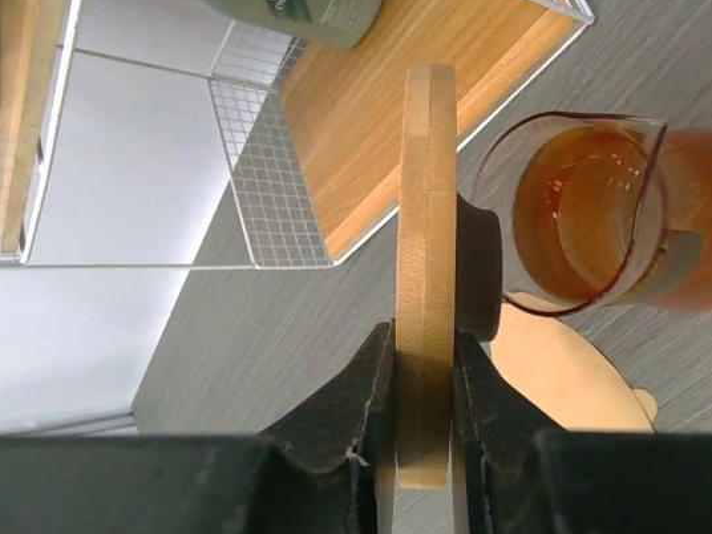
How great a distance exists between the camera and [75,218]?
2.322 ft

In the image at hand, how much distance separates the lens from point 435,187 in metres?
0.117

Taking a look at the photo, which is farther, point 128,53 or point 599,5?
point 128,53

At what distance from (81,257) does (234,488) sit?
2.623 ft

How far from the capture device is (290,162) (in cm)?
58.3

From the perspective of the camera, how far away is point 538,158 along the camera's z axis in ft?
0.687

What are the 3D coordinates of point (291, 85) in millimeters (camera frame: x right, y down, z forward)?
(-59, -173, 563)

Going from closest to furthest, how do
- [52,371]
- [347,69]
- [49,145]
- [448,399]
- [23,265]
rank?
[448,399] < [49,145] < [23,265] < [347,69] < [52,371]

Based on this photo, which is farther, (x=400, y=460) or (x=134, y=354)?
(x=134, y=354)

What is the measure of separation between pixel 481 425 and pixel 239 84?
22.28 inches

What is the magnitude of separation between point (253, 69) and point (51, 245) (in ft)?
1.129

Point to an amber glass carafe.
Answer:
[655,218]

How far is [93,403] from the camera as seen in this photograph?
42.23 inches

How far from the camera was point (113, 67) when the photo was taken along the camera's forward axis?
1.870ft

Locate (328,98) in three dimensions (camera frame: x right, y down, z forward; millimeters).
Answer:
(-22, -147, 511)

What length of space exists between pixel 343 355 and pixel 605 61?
1.097ft

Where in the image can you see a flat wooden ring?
(427,218)

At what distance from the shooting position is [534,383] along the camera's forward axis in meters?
0.353

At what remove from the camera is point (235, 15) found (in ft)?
1.368
